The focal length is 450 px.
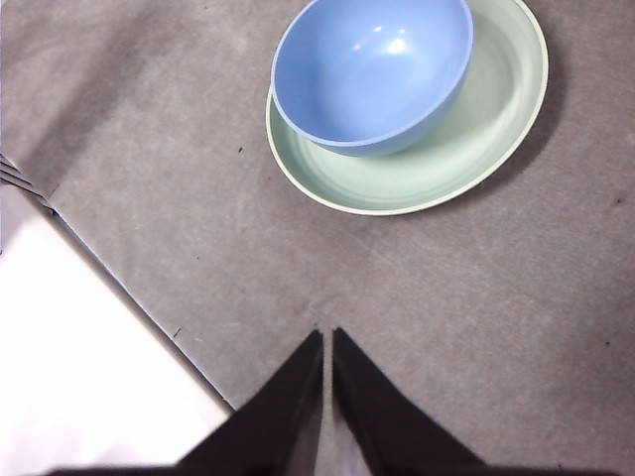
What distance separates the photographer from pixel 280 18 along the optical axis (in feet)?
1.377

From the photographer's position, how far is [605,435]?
235 millimetres

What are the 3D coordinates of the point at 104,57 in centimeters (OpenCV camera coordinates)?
(-24.3, -19.8, 49.6)

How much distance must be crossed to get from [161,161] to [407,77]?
0.232 metres

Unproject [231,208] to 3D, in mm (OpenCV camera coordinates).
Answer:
(-78, -23, 370)

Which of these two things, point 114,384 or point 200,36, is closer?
point 114,384

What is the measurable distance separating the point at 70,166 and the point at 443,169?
371 millimetres

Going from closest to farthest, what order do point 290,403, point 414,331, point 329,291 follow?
point 290,403 → point 414,331 → point 329,291

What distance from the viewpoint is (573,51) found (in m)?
0.310

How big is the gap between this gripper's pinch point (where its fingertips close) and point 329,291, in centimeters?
19.3

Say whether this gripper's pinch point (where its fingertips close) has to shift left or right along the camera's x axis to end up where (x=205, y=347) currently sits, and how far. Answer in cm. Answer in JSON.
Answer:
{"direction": "left", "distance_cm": 9.1}

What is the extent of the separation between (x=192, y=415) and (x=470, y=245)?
0.226 m

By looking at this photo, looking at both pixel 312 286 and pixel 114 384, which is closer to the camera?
pixel 312 286

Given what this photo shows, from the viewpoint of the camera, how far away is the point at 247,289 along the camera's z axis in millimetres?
340

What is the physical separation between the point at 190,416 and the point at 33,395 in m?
0.160

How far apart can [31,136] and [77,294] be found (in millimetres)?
220

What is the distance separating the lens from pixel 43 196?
18.02 inches

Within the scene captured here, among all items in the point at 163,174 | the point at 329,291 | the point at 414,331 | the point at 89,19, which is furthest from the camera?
the point at 89,19

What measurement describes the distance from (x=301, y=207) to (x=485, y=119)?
5.78 inches

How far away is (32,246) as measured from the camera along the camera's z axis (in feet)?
1.434

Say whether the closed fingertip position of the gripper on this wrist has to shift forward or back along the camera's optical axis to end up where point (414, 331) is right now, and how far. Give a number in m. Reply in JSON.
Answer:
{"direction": "forward", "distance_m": 0.163}

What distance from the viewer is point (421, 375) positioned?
27.6cm

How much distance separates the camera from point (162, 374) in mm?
340

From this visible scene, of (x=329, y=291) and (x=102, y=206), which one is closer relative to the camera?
(x=329, y=291)

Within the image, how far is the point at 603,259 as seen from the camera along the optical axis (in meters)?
0.261

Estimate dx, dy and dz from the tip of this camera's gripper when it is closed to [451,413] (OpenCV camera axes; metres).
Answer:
(0.073, 0.074, 0.141)

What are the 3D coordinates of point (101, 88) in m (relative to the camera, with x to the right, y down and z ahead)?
(-0.239, -0.158, 0.480)
